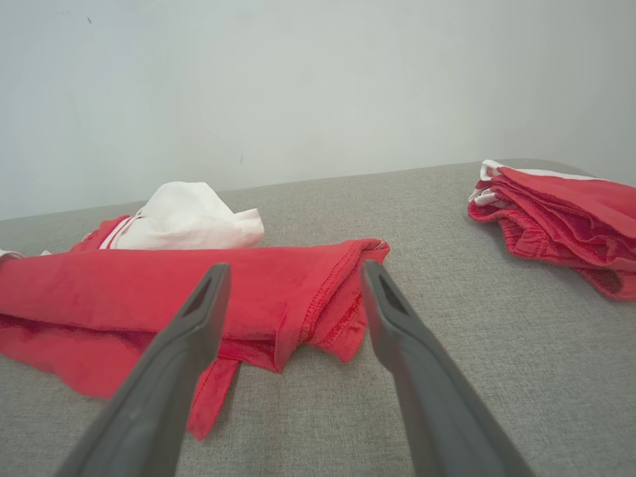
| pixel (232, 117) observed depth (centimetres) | 57.1 |
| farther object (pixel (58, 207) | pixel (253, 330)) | pixel (58, 207) |
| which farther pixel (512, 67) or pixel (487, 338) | pixel (512, 67) |
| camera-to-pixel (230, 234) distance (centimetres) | 24.5 |
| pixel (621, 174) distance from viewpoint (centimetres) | 62.5 |
